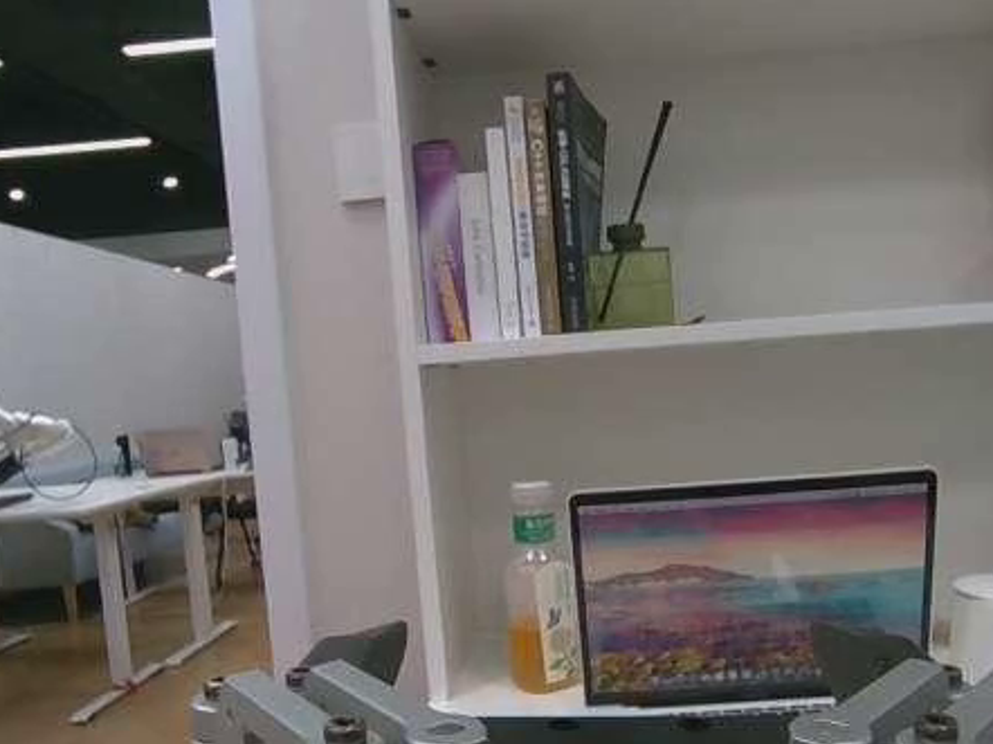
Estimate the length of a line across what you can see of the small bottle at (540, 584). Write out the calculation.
Physical size: about 20.2 cm
Opposite edges: (536, 481), (545, 690)
Size in the image = sqrt((545 - 536)^2 + (690 - 481)^2) = 209 px
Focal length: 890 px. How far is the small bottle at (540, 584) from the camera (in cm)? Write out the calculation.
Distance = focal length * physical size / size in the image = 890 * 20.2 / 209 = 86.0 cm
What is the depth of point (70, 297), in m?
5.29
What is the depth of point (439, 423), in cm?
91.3
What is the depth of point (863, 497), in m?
0.71
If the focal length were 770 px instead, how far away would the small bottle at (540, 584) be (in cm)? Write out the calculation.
Distance = focal length * physical size / size in the image = 770 * 20.2 / 209 = 74.4 cm
